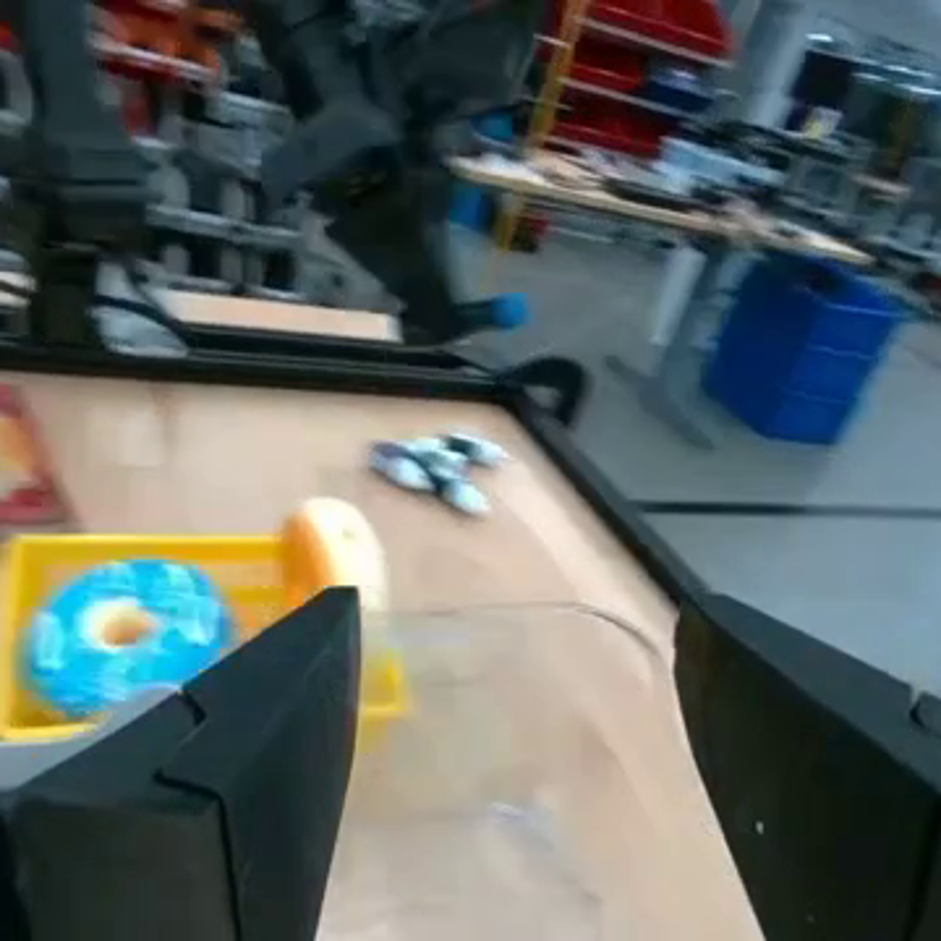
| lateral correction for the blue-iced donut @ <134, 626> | left 13.0 cm |
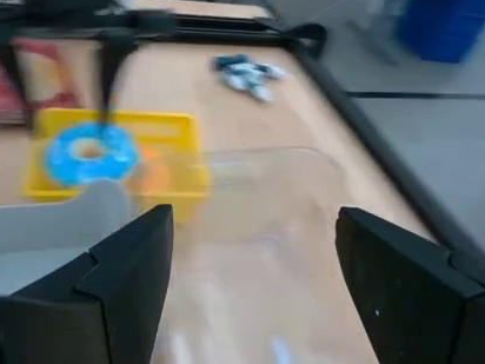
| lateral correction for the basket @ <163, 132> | left 6.7 cm |
